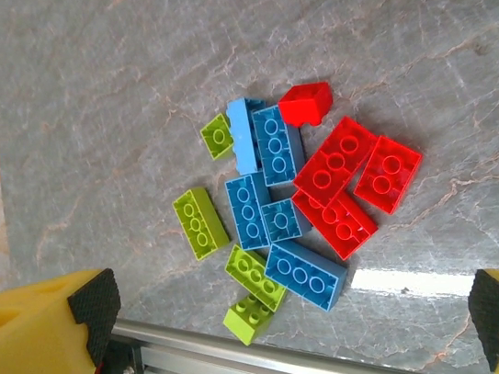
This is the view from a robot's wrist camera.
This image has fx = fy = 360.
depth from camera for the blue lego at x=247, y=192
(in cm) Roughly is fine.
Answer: 32cm
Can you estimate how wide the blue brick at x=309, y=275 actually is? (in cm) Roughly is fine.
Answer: 4cm
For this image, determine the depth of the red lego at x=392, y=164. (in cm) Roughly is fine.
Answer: 25cm
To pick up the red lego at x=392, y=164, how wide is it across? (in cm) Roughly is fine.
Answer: 3cm
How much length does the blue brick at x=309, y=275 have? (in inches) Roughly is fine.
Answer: 3in
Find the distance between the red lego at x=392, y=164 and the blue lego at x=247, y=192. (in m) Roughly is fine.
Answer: 0.13m
